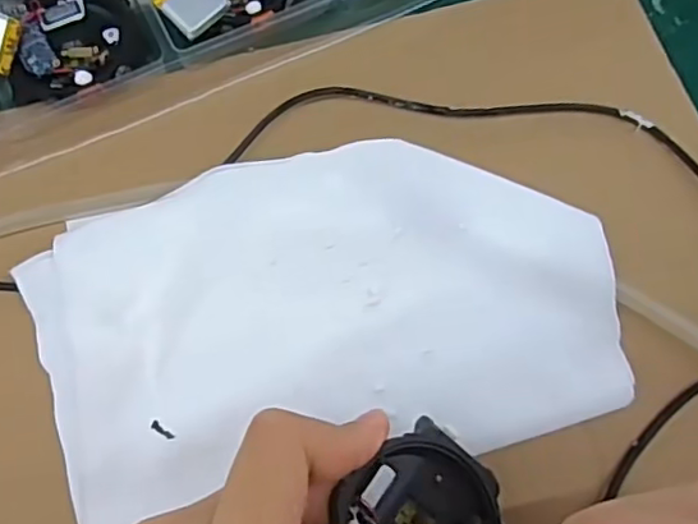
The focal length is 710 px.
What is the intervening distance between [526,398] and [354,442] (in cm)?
6.9

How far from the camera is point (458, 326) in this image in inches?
9.50

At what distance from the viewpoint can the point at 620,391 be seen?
239 mm

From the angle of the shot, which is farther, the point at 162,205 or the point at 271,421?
the point at 162,205

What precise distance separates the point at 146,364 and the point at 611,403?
150 millimetres

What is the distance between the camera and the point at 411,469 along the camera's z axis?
0.699ft

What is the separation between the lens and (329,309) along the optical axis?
245mm

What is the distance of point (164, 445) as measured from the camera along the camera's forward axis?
0.227m

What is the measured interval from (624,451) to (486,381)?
49 mm

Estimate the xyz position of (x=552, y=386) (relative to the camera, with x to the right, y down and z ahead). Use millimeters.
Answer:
(64, 39, 237)

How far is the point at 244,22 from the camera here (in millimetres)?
268

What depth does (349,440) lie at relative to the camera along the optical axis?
19.4 cm

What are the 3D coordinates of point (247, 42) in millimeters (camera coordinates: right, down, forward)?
(-39, -85, 268)

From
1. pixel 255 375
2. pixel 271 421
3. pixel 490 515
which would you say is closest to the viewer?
pixel 271 421

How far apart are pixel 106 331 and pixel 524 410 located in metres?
0.137

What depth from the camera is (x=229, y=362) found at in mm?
238

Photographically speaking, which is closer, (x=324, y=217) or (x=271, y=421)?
(x=271, y=421)

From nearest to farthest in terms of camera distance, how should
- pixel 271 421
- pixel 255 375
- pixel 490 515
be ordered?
pixel 271 421 → pixel 490 515 → pixel 255 375

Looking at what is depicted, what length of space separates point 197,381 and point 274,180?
7.4cm

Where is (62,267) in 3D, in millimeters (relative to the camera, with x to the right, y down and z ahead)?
(-97, 2, 234)

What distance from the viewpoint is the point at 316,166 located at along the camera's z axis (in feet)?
0.826

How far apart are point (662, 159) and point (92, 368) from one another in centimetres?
21.4

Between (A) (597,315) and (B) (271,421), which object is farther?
(A) (597,315)
